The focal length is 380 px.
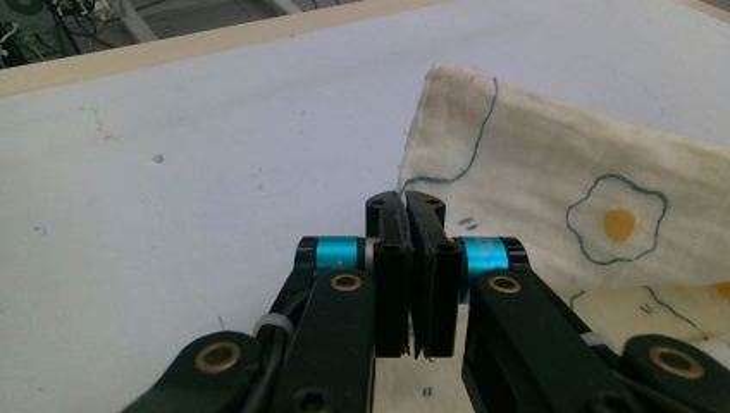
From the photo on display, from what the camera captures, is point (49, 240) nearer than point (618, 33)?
Yes

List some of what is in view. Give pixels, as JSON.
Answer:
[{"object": "cloth", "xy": [550, 181]}]

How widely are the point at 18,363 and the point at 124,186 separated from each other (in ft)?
0.278

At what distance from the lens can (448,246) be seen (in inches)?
3.14

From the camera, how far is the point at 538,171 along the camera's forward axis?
0.138 meters

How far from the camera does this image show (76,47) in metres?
1.258

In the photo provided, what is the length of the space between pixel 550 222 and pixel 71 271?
19.7 cm

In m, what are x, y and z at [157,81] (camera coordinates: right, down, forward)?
(-0.135, -0.081, 0.242)

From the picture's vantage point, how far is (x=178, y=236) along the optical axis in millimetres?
169

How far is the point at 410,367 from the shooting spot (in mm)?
140

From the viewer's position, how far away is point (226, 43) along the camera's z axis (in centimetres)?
27.9

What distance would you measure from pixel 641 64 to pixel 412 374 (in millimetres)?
318

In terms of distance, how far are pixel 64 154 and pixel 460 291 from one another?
218 millimetres

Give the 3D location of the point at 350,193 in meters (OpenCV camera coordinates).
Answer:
(-0.008, -0.007, 0.192)

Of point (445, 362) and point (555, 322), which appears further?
point (445, 362)

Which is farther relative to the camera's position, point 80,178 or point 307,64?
point 307,64

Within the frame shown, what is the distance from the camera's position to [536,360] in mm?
54

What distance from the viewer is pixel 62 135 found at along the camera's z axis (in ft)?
0.672
